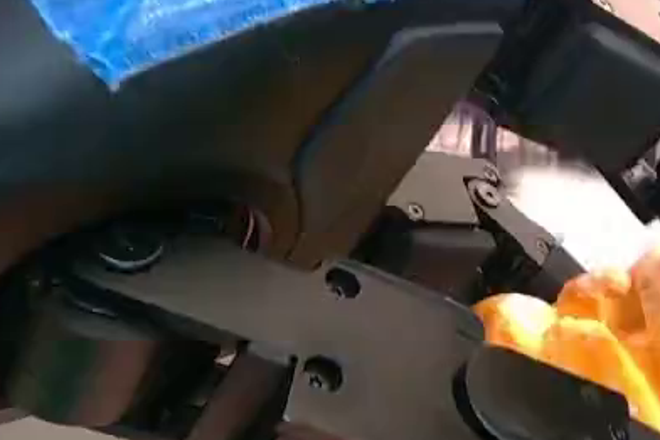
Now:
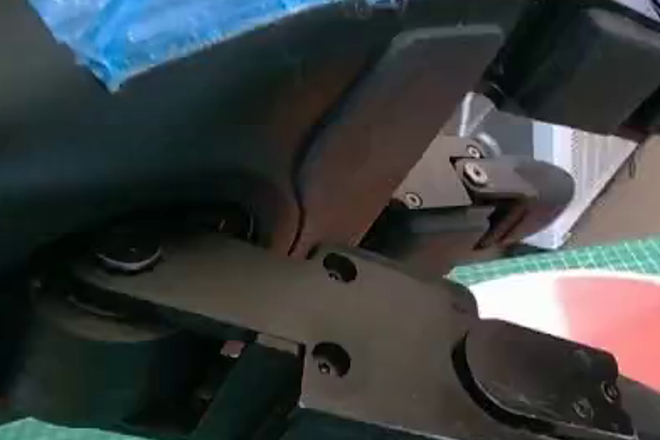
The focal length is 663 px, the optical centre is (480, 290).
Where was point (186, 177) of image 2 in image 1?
on the gripper
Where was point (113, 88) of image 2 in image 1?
on the gripper
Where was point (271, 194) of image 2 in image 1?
on the gripper
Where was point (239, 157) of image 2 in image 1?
on the gripper
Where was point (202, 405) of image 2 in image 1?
on the gripper
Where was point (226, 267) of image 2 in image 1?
on the gripper
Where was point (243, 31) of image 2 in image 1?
on the gripper
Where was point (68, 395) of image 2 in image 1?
on the gripper
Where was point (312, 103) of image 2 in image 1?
on the gripper
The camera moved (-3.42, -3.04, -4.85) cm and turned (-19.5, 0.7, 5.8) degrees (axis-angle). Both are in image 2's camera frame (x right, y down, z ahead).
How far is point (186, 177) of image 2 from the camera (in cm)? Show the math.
Same point in image 1: it moves with the camera, so can't triangulate
Depth by eye: about 6.0 cm
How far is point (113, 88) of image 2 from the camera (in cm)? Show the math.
Same point in image 1: it moves with the camera, so can't triangulate
Depth by eye: about 5.1 cm
